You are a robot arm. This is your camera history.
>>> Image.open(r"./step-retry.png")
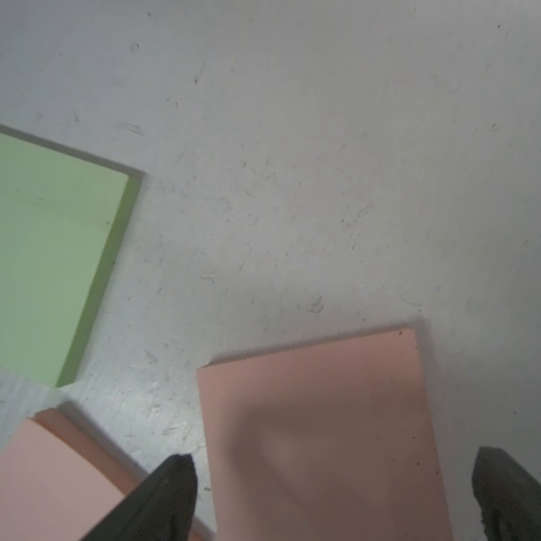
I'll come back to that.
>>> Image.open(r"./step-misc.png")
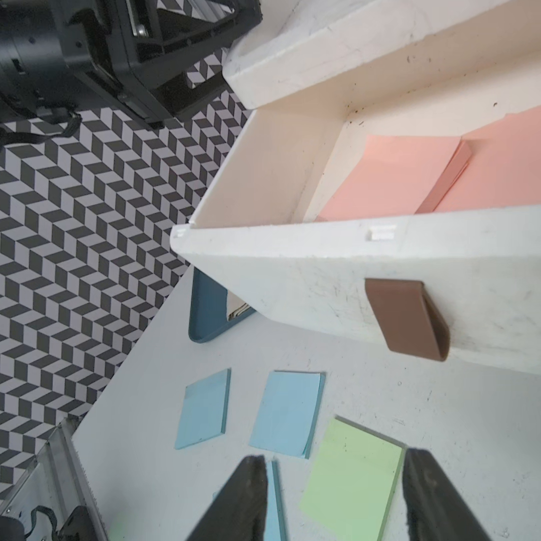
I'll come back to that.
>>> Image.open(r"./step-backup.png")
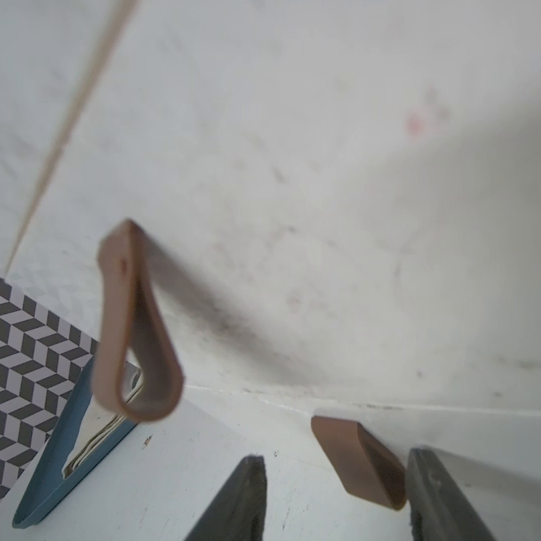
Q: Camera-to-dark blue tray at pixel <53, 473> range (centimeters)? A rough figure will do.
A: 37 cm
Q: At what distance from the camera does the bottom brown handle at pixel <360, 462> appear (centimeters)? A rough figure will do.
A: 10 cm
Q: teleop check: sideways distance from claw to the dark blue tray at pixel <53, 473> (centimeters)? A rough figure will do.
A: left 29 cm
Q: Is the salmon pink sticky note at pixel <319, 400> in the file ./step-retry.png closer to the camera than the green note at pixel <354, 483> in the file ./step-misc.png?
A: yes
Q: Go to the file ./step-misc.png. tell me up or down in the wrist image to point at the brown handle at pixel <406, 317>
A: up
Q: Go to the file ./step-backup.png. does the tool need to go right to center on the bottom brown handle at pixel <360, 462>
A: yes
